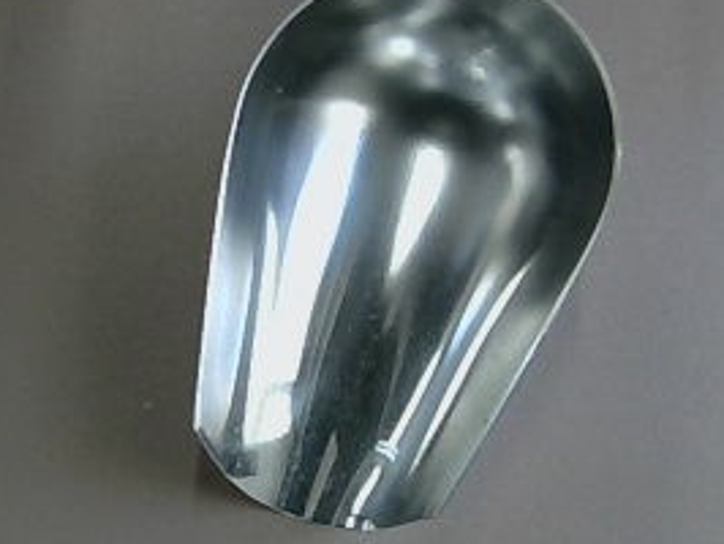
What's the range from the camera to pixel [632, 458]? Answer in cm. Roughly is fine.
Answer: 35
Find the depth of pixel [589, 150]. Answer in cm. Roughly is fine.
Answer: 32
distance from camera to pixel [374, 240]? Answer in cm. Roughly is fine.
Answer: 33
Calculate the distance from pixel [420, 137] to pixel [559, 156]. Answer in cm. Roughly is fine.
Answer: 4
Can you estimate how far pixel [181, 316] is from pixel [632, 458]? Answer in cm. Roughly is fine.
Answer: 13
